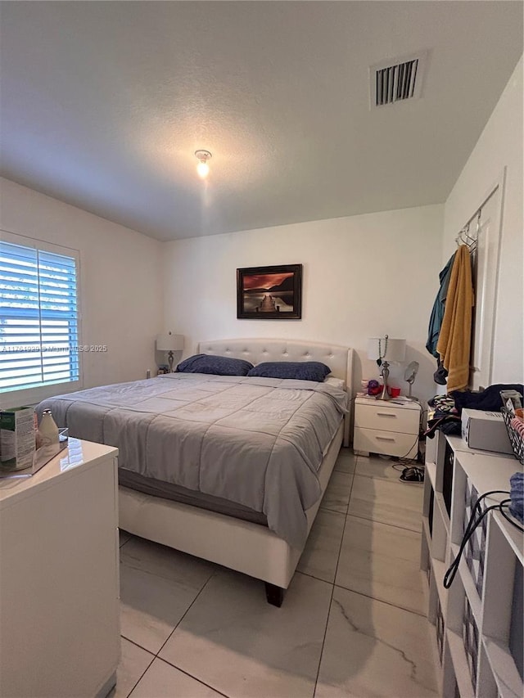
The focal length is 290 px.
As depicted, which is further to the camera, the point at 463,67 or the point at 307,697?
the point at 463,67

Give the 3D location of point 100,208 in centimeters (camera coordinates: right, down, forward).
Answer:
(-170, -148, 305)

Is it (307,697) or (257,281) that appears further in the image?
(257,281)

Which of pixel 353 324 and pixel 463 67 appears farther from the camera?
pixel 353 324

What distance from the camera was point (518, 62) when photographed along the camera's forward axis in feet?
4.44

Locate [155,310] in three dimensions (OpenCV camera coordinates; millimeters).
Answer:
(-1525, -553, 4180)

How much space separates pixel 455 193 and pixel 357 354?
172 centimetres

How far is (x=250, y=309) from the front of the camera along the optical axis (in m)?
3.77

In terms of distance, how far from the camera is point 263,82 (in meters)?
1.48

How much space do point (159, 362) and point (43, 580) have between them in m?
3.61

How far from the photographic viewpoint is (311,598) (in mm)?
1378

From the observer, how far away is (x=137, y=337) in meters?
3.88

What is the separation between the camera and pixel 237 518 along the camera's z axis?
1407mm

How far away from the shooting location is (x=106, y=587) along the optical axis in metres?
0.99

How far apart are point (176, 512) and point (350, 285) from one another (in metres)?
2.79

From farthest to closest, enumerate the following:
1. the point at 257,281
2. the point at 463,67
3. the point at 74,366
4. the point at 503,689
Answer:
the point at 257,281, the point at 74,366, the point at 463,67, the point at 503,689

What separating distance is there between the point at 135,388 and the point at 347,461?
6.85 ft

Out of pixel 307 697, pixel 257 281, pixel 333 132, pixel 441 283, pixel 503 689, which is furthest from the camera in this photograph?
pixel 257 281

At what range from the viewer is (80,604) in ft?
2.94

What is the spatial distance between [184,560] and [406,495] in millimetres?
1655

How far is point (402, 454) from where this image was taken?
275 centimetres

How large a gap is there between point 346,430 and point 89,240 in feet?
11.4

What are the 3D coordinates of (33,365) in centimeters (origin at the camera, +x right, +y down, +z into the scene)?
(-208, 15, 264)
